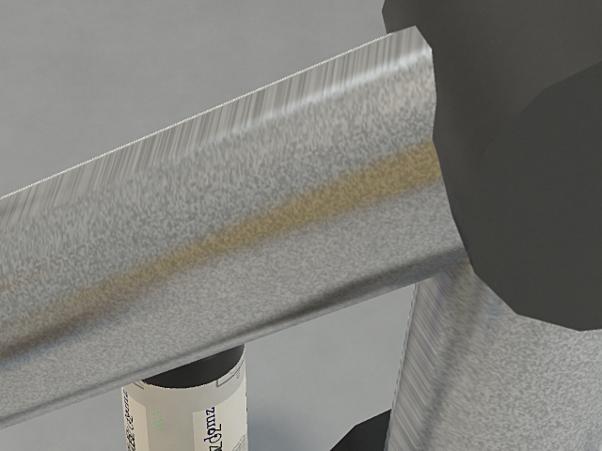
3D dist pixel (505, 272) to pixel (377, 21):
85.3 cm
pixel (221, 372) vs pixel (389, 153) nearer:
Pixel (389, 153)
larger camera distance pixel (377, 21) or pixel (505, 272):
Pixel (377, 21)
